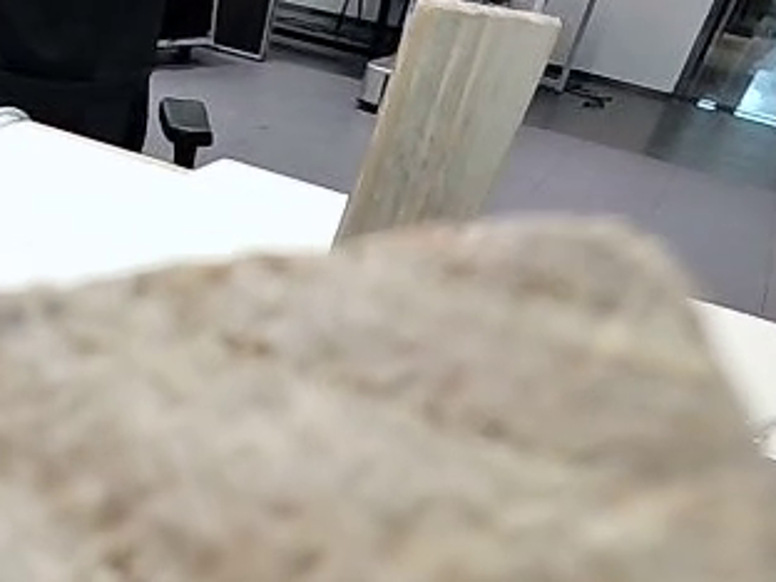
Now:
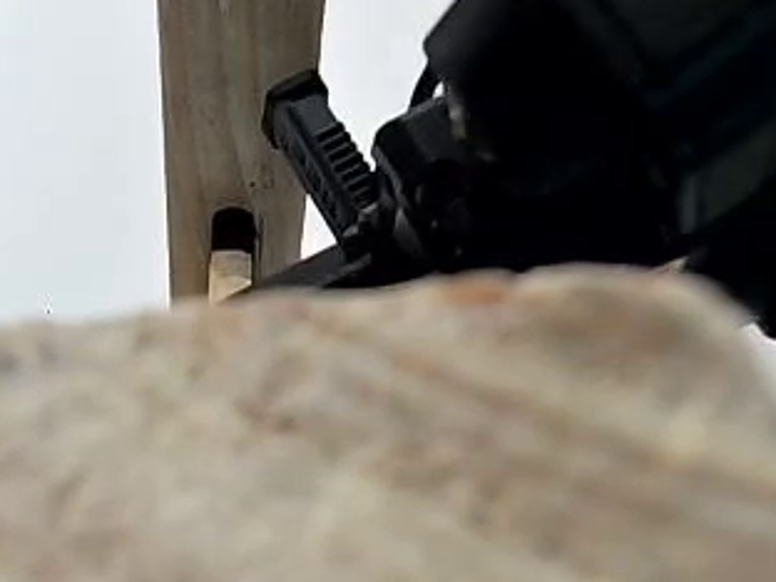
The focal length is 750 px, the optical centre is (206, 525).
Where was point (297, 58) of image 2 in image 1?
hidden
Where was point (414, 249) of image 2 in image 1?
hidden
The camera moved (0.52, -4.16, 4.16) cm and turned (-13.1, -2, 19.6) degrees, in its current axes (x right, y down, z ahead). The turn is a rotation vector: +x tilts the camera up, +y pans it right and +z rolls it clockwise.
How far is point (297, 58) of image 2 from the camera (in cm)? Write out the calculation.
In image 1: hidden, so can't triangulate
Depth: about 18.5 cm
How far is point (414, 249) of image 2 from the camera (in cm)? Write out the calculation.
In image 1: hidden, so can't triangulate
Depth: about 14.3 cm
